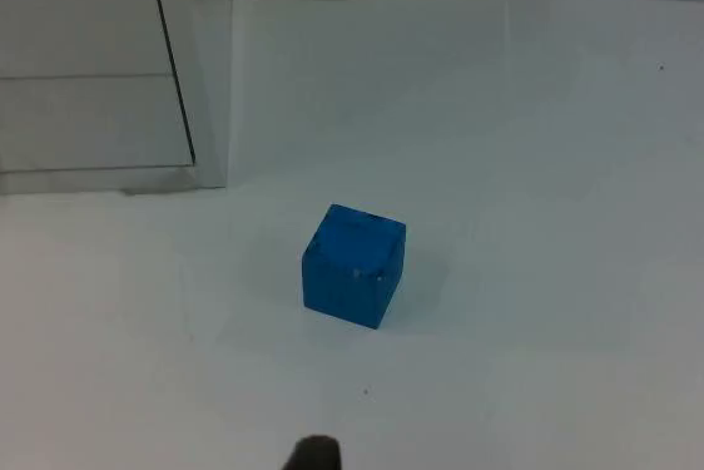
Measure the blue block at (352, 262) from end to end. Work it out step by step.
Real size ≈ 6.7 cm
Opposite edges: (336, 316), (368, 213)
Apparent size = √((368 - 336)² + (316 - 213)²) = 108 px
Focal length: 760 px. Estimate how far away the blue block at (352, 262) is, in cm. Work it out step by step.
Depth = focal length · real size / apparent size = 760 · 6.7 / 108 = 47.1 cm
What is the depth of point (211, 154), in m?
0.528
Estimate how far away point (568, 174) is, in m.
0.573
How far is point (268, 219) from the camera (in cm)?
53.6
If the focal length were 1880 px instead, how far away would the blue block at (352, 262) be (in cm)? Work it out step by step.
Depth = focal length · real size / apparent size = 1880 · 6.7 / 108 = 116.6 cm
